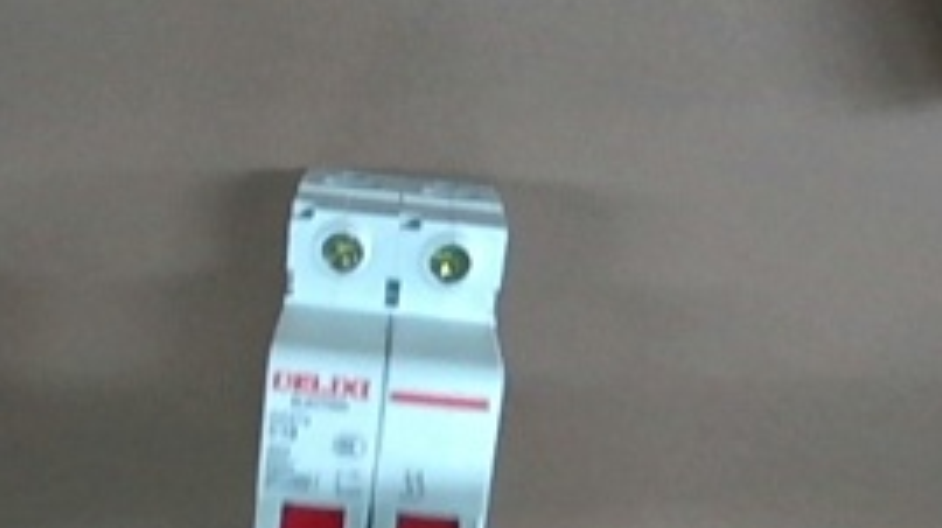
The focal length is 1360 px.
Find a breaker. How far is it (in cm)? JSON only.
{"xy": [383, 400], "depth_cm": 20.2}
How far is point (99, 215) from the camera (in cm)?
26.1
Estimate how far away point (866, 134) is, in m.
0.26
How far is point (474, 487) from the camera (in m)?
0.21
